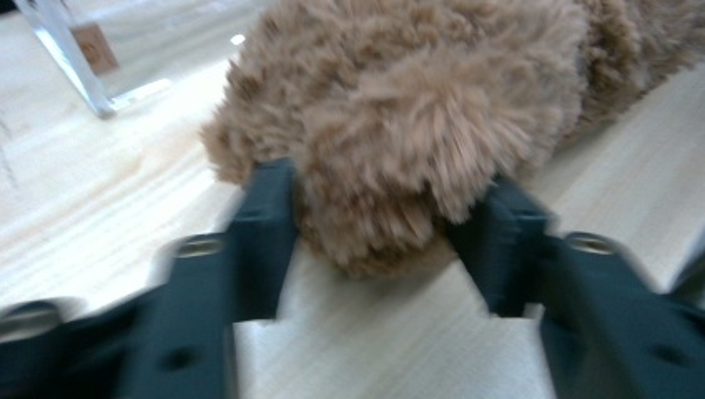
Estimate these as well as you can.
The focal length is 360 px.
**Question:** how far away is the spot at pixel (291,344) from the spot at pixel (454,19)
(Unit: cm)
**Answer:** 13.5 centimeters

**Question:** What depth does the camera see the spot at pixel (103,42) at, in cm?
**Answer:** 24.4 centimeters

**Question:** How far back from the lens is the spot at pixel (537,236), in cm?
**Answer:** 7.7 centimeters

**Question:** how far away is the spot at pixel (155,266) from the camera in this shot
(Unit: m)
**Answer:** 0.178 meters

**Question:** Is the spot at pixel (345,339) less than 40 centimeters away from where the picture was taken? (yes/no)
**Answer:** yes

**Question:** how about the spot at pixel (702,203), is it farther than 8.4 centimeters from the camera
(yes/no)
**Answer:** yes

